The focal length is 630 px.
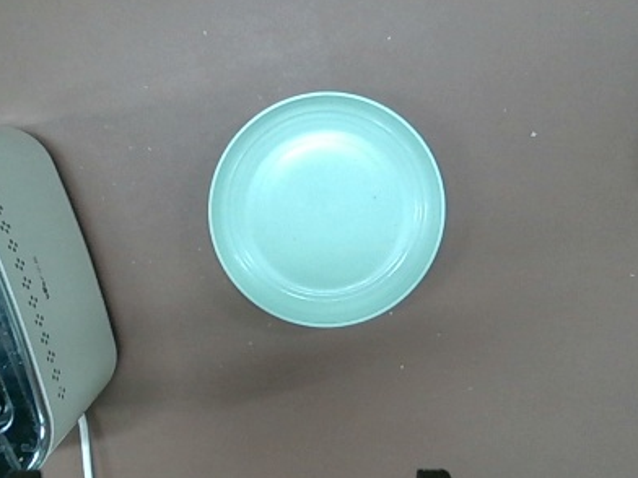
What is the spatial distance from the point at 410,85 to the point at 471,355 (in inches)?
9.70

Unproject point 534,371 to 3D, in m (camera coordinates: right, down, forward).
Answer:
(0.195, 0.121, 0.586)

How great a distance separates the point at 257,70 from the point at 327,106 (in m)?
0.069

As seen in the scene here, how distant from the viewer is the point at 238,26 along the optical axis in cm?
53.2

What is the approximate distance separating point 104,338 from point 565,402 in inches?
16.43

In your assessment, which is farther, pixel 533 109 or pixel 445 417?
pixel 445 417

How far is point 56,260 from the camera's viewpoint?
46.4 centimetres

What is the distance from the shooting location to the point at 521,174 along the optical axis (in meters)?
0.560

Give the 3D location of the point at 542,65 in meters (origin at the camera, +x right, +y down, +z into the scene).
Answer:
(0.188, -0.146, 0.548)

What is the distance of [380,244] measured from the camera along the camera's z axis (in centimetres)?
55.5

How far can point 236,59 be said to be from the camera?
1.758 ft

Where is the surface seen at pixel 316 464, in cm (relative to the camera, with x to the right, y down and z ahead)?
(-0.3, 21.2, 59.1)

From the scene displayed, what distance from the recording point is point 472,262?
56.9 centimetres

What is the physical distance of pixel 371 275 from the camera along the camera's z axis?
1.831 ft

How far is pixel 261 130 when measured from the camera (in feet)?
1.734

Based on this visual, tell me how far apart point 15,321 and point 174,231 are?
192mm

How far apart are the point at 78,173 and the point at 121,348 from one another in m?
0.164

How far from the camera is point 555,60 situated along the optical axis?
0.548m

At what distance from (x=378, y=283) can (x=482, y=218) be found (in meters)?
0.108
